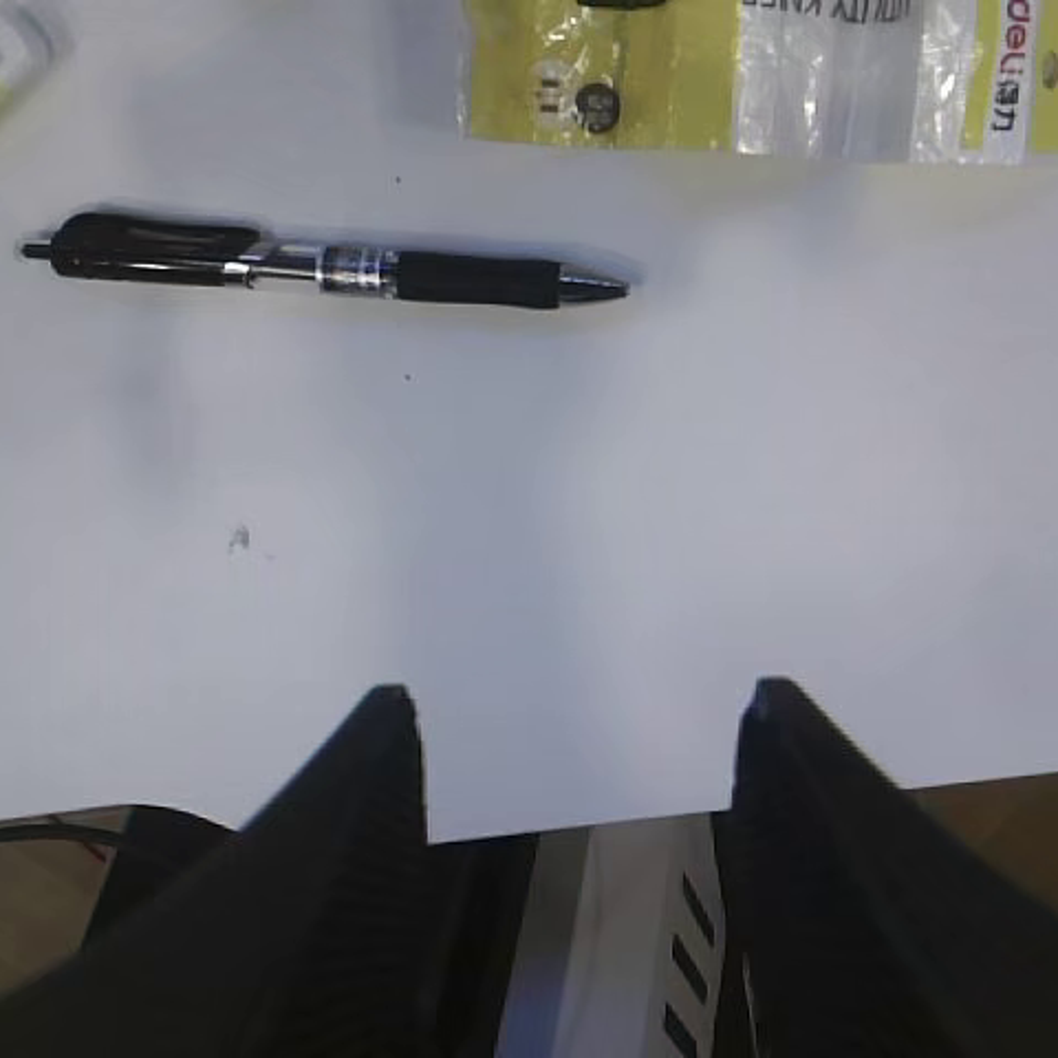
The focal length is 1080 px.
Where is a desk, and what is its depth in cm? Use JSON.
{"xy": [799, 505], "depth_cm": 26.8}
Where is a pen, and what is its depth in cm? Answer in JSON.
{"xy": [322, 265], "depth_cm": 25.5}
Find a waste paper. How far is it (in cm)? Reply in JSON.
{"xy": [768, 80], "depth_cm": 22.9}
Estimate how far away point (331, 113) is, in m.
0.25
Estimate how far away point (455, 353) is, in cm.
26.6
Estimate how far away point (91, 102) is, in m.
0.26
